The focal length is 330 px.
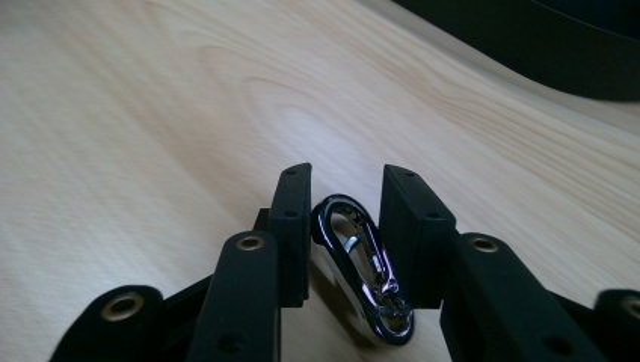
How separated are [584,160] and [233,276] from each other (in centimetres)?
14.6

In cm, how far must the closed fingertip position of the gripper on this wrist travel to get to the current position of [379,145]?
3.1

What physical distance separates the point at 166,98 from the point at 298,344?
0.109m

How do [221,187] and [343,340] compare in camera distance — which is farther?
[221,187]

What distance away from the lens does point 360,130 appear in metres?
0.134

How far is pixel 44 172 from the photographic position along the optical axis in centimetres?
12.0

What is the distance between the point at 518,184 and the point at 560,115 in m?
0.046

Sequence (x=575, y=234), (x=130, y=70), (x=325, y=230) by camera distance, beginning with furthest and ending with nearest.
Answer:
(x=130, y=70) → (x=575, y=234) → (x=325, y=230)

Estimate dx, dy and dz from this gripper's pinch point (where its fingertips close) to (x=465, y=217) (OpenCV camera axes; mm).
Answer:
(44, 7, 6)

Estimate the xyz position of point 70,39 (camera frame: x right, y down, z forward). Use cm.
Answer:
(-11.5, -6.5, 15.1)

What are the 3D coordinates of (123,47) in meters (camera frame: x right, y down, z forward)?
(-0.090, -0.061, 0.150)

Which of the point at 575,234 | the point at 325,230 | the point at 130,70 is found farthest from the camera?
the point at 130,70

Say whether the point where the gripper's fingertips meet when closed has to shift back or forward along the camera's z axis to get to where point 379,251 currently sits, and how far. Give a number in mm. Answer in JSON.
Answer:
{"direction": "back", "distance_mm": 23}

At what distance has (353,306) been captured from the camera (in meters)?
0.091

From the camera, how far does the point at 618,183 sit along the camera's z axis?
0.420ft

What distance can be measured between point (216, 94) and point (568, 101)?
156 millimetres

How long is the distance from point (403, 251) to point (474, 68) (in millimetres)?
114

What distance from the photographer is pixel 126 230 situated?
111 millimetres

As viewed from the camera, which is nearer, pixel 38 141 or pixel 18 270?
pixel 18 270

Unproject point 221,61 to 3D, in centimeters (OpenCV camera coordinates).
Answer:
(-4.4, -5.4, 14.8)

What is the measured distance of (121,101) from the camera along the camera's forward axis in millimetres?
136

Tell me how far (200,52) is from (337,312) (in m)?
0.127

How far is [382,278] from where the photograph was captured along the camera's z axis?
0.086 m

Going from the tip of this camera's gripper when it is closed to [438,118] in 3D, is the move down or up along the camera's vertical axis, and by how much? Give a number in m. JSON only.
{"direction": "up", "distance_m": 0.033}

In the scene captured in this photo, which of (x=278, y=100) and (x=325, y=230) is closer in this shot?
(x=325, y=230)

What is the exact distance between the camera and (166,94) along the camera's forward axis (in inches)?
5.43

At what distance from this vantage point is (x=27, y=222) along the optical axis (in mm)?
111
